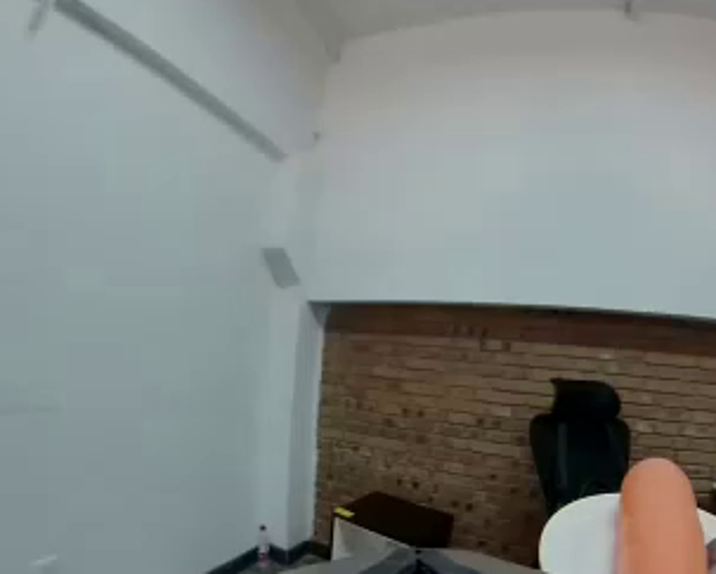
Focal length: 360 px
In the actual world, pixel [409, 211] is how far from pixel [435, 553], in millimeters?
It's about 1702 millimeters.
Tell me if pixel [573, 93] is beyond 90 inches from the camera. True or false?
false
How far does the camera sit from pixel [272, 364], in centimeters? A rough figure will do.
I'd estimate 181 centimeters.
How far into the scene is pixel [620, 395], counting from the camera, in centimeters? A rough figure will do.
Approximately 120 centimeters.
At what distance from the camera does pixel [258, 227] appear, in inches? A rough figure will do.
Estimated at 70 inches.
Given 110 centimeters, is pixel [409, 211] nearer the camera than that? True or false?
false
